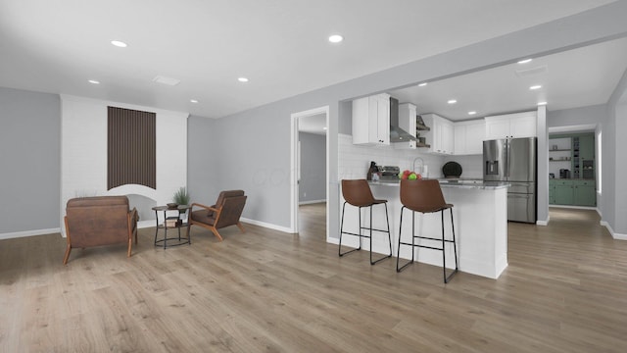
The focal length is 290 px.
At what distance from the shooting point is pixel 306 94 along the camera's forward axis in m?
5.21

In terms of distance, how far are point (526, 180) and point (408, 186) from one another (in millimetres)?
4987

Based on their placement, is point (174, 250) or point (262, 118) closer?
point (174, 250)

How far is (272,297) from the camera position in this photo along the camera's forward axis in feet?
8.92

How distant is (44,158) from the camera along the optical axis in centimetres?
538

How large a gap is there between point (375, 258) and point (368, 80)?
8.17 ft

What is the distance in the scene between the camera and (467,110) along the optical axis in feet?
22.1

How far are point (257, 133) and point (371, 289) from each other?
439 cm

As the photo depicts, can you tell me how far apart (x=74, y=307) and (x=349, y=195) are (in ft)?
9.88

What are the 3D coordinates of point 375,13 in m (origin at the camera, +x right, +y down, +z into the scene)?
(0.56, -1.48, 2.64)

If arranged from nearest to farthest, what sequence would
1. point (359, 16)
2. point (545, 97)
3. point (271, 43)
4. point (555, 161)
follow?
1. point (359, 16)
2. point (271, 43)
3. point (545, 97)
4. point (555, 161)

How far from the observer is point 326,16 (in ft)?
8.84

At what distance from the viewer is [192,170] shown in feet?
23.8

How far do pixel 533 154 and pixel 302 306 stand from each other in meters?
6.49

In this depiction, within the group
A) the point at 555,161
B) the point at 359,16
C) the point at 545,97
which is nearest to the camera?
the point at 359,16

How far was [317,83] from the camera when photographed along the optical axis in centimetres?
470

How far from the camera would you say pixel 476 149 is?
779 cm

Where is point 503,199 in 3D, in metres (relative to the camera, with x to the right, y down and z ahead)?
(2.26, 0.27, 3.48)

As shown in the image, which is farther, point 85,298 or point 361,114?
point 361,114

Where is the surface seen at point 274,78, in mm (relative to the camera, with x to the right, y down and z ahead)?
(-591, -1489, 4465)

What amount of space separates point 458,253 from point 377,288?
3.91 feet

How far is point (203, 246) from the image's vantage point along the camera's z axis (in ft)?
14.9

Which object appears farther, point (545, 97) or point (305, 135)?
point (305, 135)
